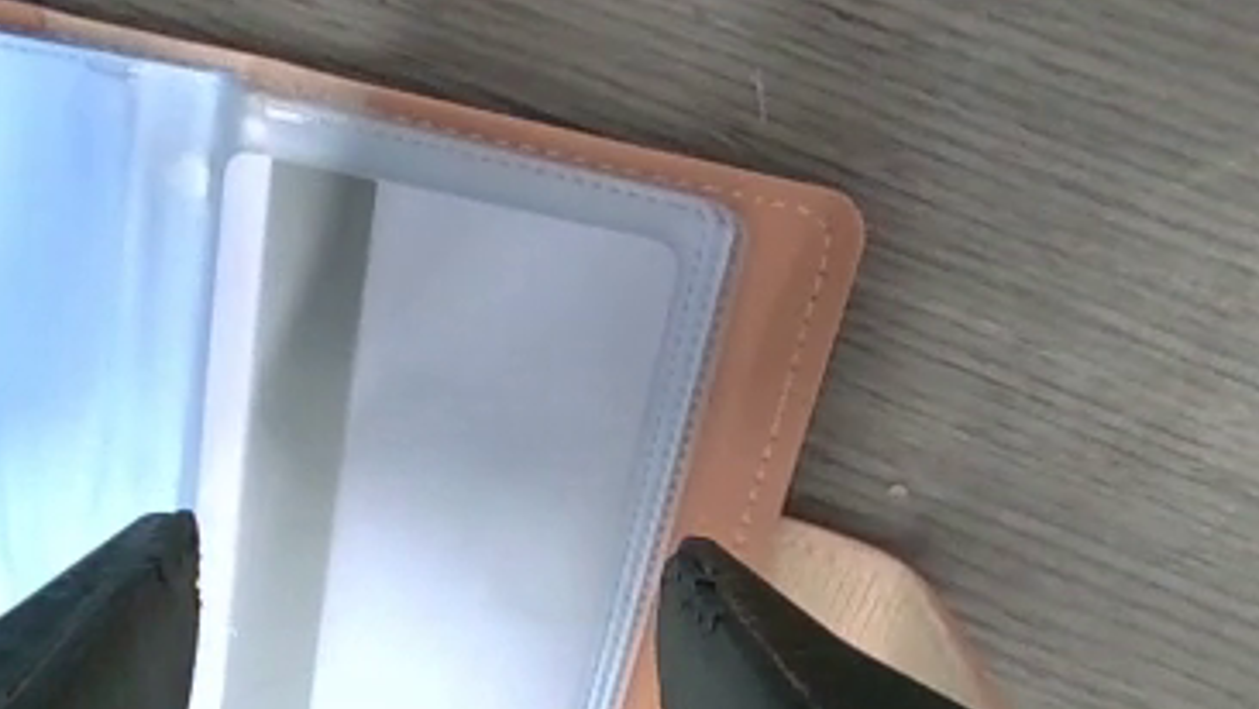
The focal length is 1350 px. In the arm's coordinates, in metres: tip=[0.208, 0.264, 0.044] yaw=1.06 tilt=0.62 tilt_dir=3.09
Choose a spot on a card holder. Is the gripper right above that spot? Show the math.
Card holder: pixel (445, 359)
Spot straight below the gripper: (478, 489)
Offset right in the picture: about -0.005 m
Offset up in the picture: about 0.017 m
Picture right, in the arm's axes = (cos(yaw), sin(yaw)) = (cos(1.06), sin(1.06)) = (0.489, 0.872)
Picture up, in the arm's axes = (-sin(yaw), cos(yaw)) = (-0.872, 0.489)
Move = offset right * picture right + offset up * picture up = -0.005 * (0.489, 0.872) + 0.017 * (-0.872, 0.489) = (-0.017, 0.004) m
Target = tip + move = (0.208, 0.264) + (-0.017, 0.004) = (0.191, 0.268) m
Distance to move = sqrt((-0.017)^2 + 0.004^2) = 0.017 m
Lined up (within 0.02 m)? 0.017 < 0.02, so yes
